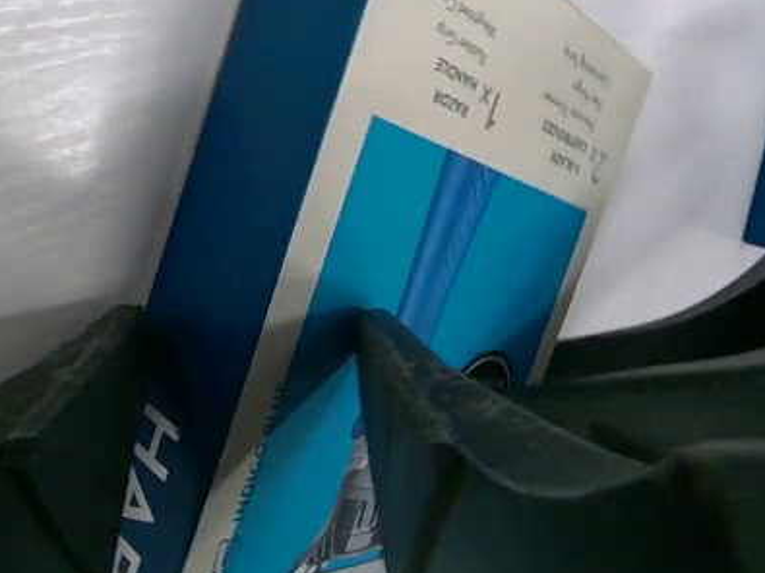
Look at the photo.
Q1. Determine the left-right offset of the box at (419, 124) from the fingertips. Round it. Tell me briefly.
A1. Just about 3 centimetres right.

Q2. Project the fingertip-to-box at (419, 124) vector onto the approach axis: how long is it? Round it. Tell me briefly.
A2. 2 centimetres more.

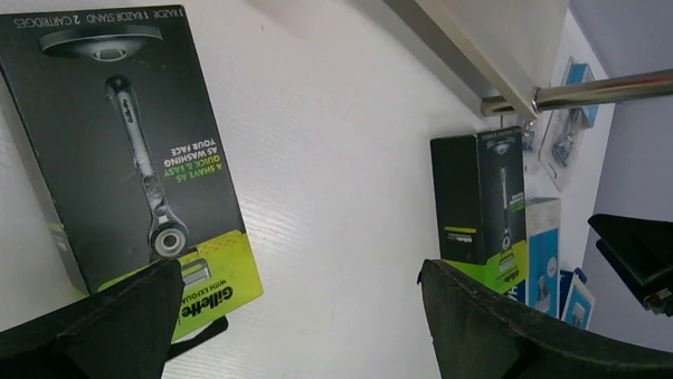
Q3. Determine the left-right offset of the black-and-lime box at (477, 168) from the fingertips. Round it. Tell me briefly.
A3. Just about 17 centimetres right.

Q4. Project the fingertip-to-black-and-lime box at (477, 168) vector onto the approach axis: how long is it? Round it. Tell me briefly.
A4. 23 centimetres more.

